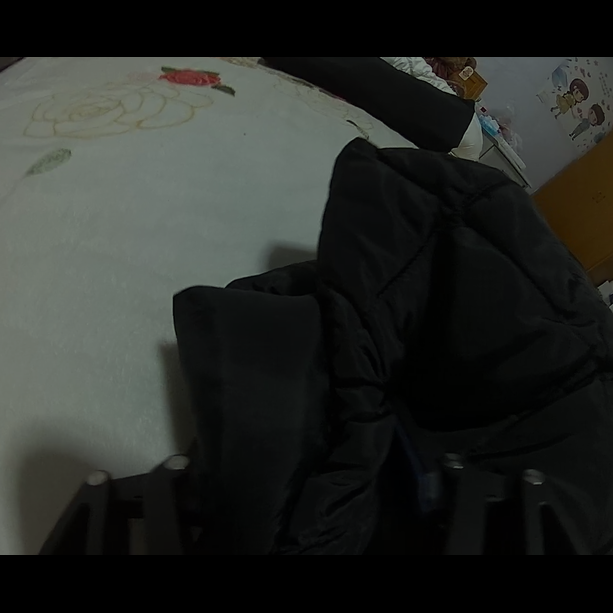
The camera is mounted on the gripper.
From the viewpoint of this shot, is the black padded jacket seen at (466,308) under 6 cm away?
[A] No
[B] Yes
[A] No
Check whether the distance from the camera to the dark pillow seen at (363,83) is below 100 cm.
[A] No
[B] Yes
[B] Yes
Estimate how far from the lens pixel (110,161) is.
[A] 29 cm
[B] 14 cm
[B] 14 cm
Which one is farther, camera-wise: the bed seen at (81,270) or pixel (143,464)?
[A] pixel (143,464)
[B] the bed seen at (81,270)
[B] the bed seen at (81,270)
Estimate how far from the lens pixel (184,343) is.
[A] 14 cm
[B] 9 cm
[B] 9 cm
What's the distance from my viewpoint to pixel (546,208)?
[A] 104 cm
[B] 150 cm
[B] 150 cm
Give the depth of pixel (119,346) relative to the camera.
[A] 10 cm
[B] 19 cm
[A] 10 cm
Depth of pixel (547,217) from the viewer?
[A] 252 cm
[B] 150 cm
[B] 150 cm
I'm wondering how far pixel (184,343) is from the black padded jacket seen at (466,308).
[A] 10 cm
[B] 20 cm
[A] 10 cm
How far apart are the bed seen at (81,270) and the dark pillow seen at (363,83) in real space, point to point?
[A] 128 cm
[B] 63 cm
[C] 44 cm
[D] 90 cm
[B] 63 cm
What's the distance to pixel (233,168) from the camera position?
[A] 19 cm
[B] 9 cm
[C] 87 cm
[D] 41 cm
[A] 19 cm
